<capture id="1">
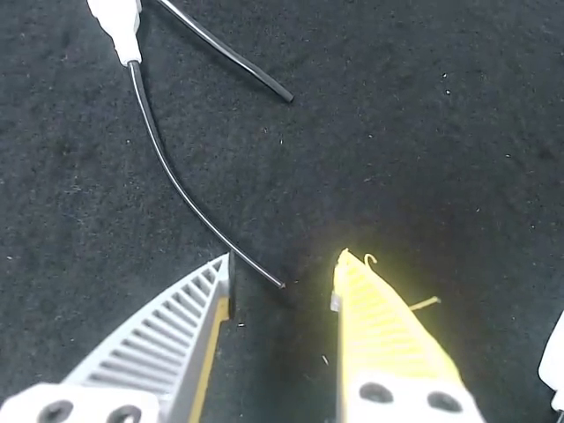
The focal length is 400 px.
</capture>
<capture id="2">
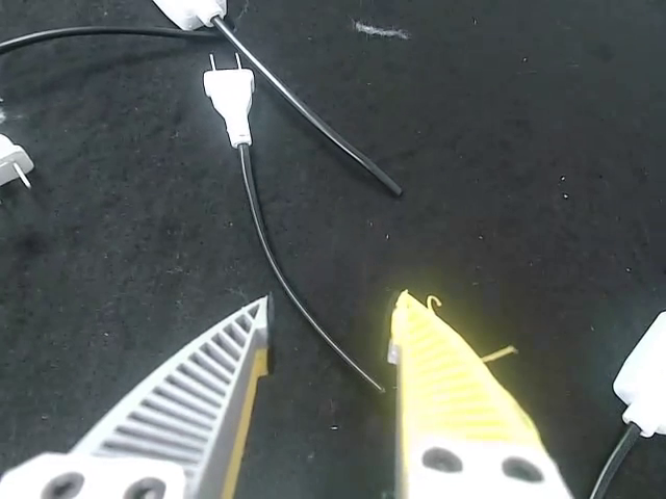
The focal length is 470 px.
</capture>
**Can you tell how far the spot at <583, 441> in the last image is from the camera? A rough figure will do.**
about 19 cm

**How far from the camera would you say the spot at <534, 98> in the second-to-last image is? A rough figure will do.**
about 21 cm

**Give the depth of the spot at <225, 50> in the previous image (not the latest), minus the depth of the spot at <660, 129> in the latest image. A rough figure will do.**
-7 cm

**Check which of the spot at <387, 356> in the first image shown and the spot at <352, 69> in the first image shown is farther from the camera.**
the spot at <352, 69> in the first image shown

